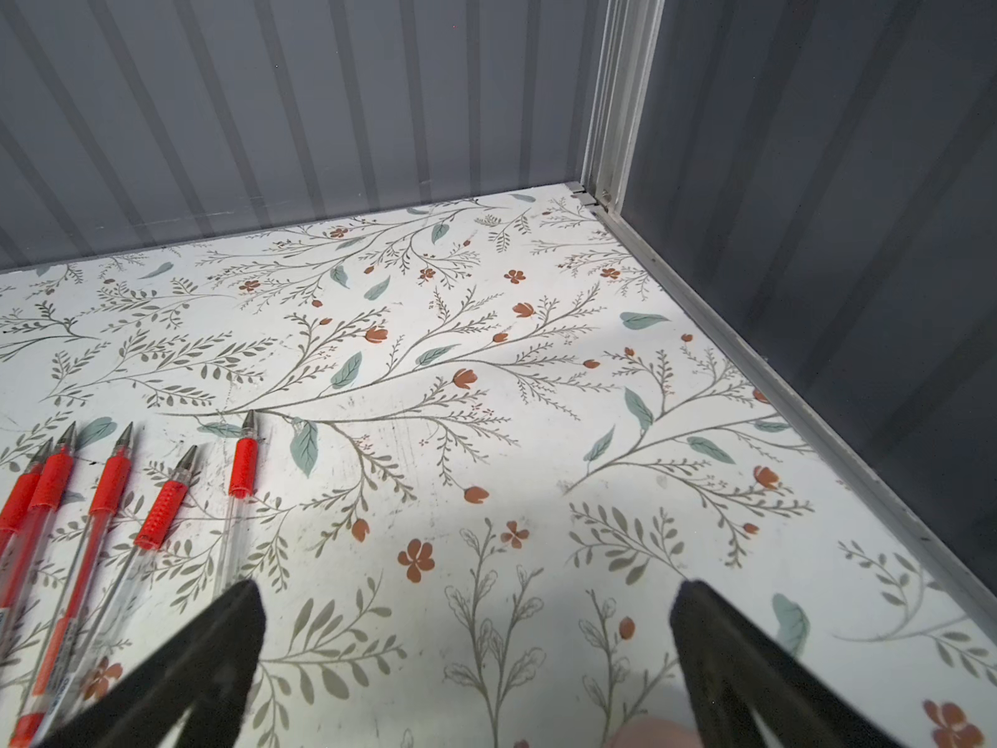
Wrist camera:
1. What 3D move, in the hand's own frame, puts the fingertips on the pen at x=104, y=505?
Left: 18.1 centimeters, down: 5.9 centimeters, forward: 9.0 centimeters.
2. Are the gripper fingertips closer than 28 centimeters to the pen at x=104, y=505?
Yes.
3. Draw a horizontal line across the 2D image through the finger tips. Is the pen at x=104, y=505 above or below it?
Above.
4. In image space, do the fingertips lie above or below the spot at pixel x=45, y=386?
Below.
